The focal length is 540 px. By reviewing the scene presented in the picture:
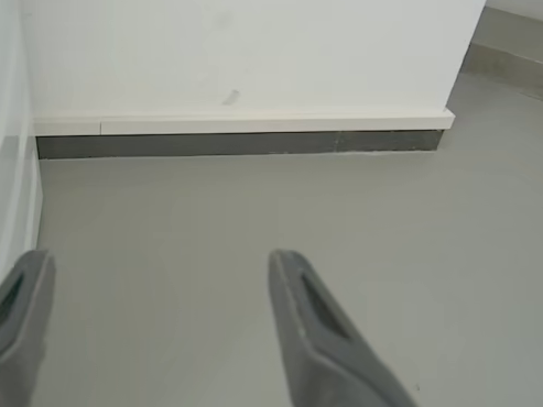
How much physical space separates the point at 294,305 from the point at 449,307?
0.689 meters

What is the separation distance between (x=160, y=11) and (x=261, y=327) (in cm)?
45.6

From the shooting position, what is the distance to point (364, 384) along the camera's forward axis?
8.3 cm

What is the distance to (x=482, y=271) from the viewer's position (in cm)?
81.0

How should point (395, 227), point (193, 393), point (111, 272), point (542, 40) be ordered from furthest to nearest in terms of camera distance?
point (542, 40) → point (395, 227) → point (111, 272) → point (193, 393)

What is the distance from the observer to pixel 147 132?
86.3 centimetres

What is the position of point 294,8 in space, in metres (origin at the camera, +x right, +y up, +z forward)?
(0.029, 0.278, 0.810)

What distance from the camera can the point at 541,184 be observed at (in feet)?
3.302

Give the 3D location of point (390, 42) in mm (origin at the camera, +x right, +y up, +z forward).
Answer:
(171, 240, 879)

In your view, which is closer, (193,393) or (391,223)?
(193,393)

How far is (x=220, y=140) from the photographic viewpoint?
2.983 ft

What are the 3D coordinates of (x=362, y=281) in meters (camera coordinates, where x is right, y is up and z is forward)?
(0.117, -0.103, 0.751)

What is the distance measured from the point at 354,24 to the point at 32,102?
0.495 m

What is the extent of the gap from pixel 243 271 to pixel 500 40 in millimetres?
935

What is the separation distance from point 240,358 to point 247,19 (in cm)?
47.8

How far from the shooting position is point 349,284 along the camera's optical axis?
2.436 feet

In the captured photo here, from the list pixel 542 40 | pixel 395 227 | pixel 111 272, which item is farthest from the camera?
pixel 542 40

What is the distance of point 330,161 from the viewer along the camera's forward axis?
0.969 meters

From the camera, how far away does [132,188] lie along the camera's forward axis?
2.729 feet

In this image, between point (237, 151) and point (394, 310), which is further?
point (237, 151)

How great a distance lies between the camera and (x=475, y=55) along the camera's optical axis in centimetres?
133.2

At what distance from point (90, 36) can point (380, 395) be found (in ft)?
2.561

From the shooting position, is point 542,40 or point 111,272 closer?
point 111,272
